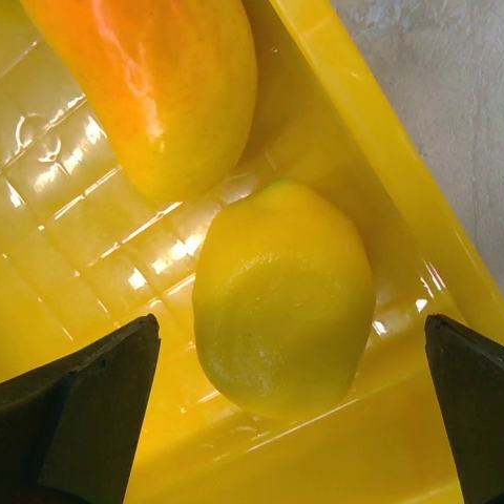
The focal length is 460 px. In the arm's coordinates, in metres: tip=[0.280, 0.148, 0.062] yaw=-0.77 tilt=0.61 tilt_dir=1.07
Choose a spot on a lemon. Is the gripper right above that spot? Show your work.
Lemon: pixel (284, 291)
Where the gripper would land: (291, 339)
Offset right in the picture ≈ 0.000 m
Offset up in the picture ≈ 0.019 m
Picture right, in the arm's axes = (cos(yaw), sin(yaw)) = (cos(-0.77), sin(-0.77)) = (0.718, -0.696)
Picture up, in the arm's axes = (-sin(yaw), cos(yaw)) = (0.696, 0.718)
Move = offset right × picture right + offset up × picture up = 0.000 × (0.718, -0.696) + 0.019 × (0.696, 0.718) = (0.013, 0.014) m
Goal = tip + move = (0.280, 0.148) + (0.013, 0.014) = (0.293, 0.162) m
Length of the move = √(0.013² + 0.014²) = 0.019 m
Lined up (within 0.02 m)? 0.019 < 0.02, so yes
